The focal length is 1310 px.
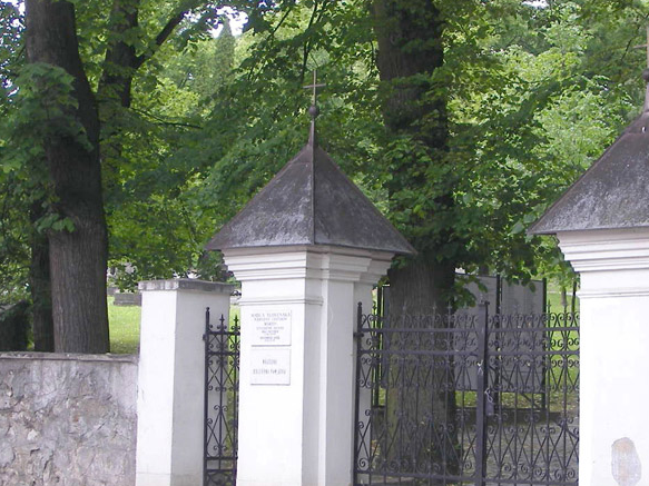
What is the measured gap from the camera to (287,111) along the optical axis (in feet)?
50.0

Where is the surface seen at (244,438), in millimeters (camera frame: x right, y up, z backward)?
(-683, -1673, -11172)

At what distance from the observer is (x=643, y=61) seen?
48.4ft

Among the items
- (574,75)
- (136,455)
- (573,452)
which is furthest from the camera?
(574,75)

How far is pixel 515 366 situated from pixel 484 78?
623 centimetres

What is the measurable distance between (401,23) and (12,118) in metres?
4.38

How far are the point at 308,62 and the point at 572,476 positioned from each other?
909cm

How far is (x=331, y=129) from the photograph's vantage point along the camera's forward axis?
14464 millimetres

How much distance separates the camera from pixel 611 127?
94.2ft

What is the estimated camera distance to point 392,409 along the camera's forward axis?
36.2 feet

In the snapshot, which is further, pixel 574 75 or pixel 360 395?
pixel 574 75

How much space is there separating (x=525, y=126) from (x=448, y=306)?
7.30 ft

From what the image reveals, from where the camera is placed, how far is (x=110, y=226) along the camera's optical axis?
2172 centimetres

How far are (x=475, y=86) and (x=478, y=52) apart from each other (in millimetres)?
387

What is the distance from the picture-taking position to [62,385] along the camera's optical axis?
12.3 metres

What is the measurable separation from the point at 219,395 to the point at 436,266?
304 centimetres

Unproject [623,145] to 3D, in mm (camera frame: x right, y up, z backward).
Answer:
(2277, 748, -9844)

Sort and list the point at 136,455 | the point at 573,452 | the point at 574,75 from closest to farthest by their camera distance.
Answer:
the point at 573,452 → the point at 136,455 → the point at 574,75

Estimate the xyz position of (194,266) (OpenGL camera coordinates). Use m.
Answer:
(-2.66, -0.48, -27.02)

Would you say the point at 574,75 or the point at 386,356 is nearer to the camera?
the point at 386,356

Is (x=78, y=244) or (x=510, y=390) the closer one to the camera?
(x=510, y=390)

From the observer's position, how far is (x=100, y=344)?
1523 centimetres

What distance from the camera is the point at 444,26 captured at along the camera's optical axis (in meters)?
15.0
